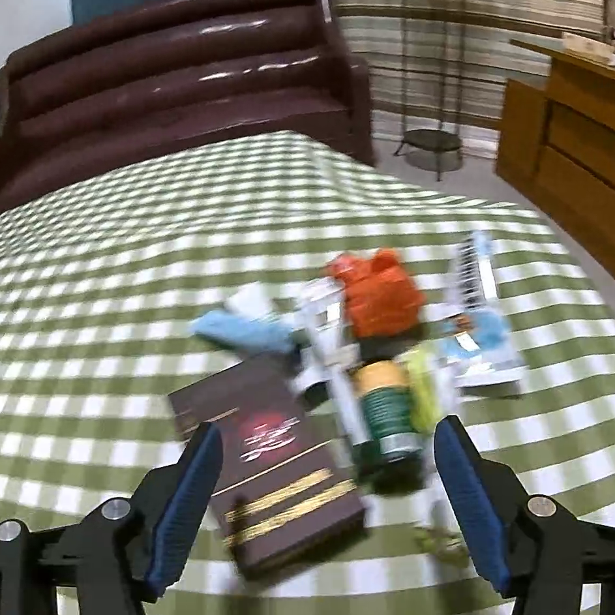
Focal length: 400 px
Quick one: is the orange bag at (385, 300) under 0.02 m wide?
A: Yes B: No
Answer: B
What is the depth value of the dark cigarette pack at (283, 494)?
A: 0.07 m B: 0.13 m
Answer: B
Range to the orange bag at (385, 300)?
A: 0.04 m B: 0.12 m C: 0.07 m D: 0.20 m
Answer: D
